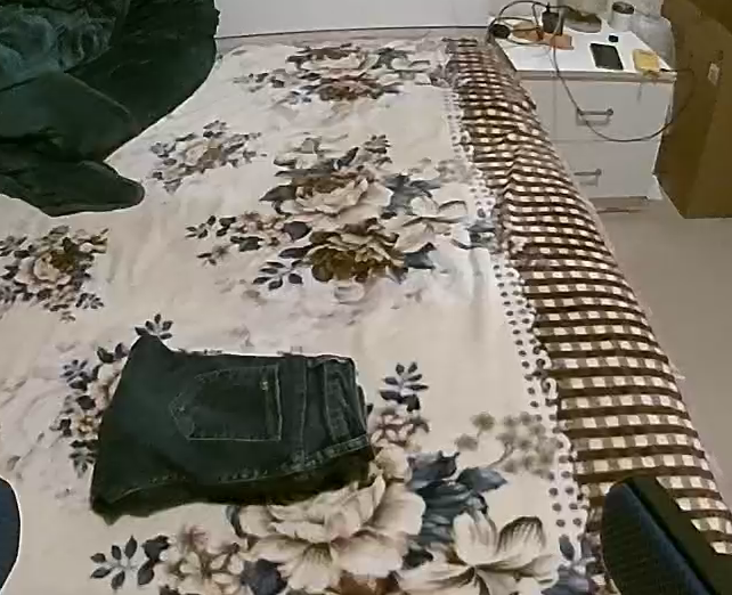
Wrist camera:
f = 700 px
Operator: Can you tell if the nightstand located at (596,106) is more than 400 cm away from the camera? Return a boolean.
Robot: false
